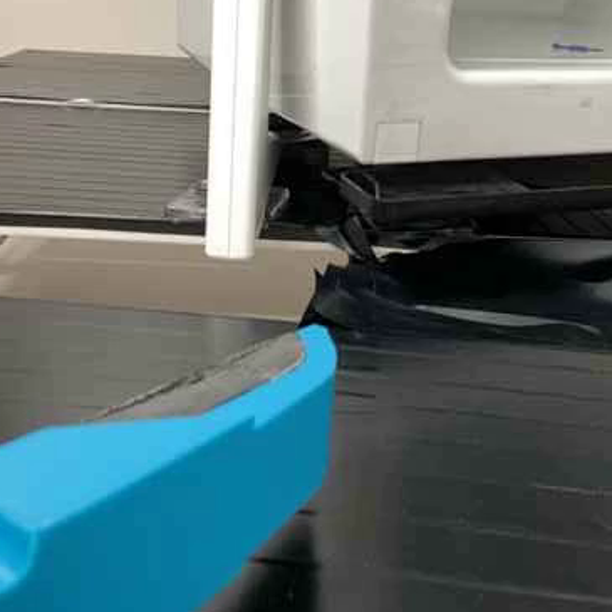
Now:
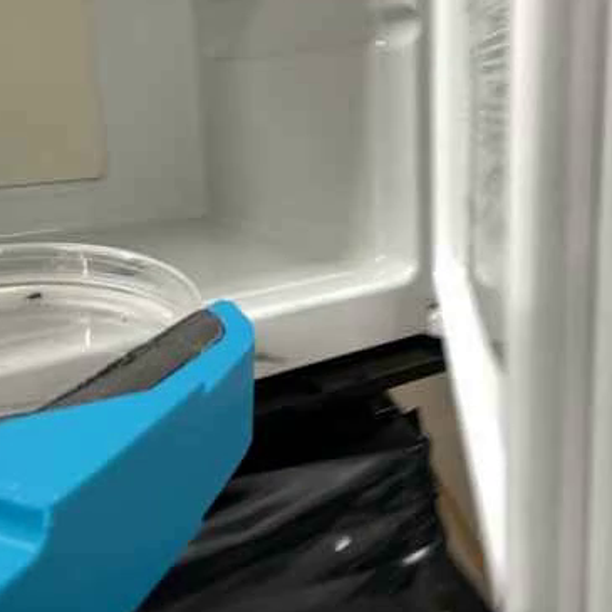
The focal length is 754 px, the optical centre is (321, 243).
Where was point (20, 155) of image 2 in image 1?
out of view
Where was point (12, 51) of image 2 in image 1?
out of view
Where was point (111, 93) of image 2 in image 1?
out of view
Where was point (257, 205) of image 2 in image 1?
out of view
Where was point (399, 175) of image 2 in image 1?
out of view
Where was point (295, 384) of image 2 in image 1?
out of view
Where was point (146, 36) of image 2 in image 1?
out of view
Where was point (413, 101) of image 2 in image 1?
out of view
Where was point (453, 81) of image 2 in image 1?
out of view
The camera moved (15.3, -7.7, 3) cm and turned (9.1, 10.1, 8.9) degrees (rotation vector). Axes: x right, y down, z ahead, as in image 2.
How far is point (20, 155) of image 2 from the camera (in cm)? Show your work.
Same point in image 1: out of view, so can't triangulate
Depth by eye ≈ 55.0 cm
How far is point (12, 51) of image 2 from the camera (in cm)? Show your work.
Same point in image 1: out of view, so can't triangulate
Depth by eye ≈ 53.7 cm
